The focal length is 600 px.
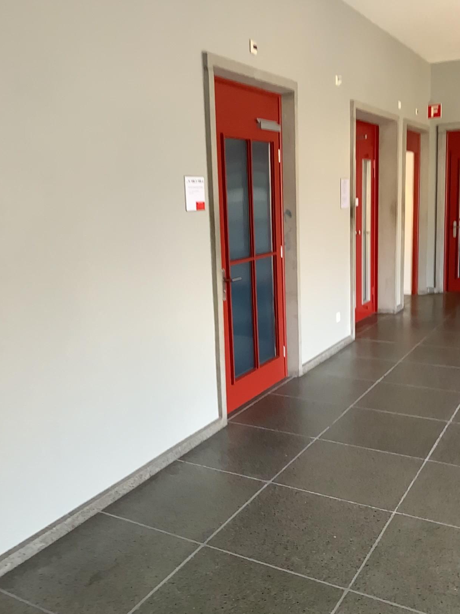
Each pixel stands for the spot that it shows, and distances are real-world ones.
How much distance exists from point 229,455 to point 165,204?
157cm

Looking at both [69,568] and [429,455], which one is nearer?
[69,568]

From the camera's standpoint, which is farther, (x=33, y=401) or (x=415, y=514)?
(x=415, y=514)

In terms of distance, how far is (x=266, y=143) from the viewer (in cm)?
477

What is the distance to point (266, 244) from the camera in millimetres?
4876

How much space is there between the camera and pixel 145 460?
3.46 meters

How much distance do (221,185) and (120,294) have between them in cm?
124

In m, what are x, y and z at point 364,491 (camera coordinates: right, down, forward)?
(0.71, 0.97, 3.18)

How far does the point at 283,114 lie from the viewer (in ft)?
15.9

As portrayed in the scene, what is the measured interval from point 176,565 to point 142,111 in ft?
7.58

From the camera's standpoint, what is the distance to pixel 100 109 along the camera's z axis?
2.99 m

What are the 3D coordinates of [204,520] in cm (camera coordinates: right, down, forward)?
(-13, 105, 295)

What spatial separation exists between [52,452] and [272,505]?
1.13 metres

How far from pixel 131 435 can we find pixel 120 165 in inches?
58.4

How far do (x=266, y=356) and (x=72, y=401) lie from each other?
2.27m

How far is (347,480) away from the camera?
331 cm

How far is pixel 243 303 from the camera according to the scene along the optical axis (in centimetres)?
455

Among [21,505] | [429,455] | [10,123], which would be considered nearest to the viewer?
[10,123]

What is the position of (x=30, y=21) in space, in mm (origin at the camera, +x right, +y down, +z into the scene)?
(-869, -1238, 2574)

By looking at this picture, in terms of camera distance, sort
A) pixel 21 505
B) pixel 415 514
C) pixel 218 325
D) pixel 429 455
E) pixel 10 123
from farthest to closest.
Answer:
pixel 218 325 → pixel 429 455 → pixel 415 514 → pixel 21 505 → pixel 10 123

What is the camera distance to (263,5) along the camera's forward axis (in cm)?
445

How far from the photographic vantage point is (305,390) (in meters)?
4.90

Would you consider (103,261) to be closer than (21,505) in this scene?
No
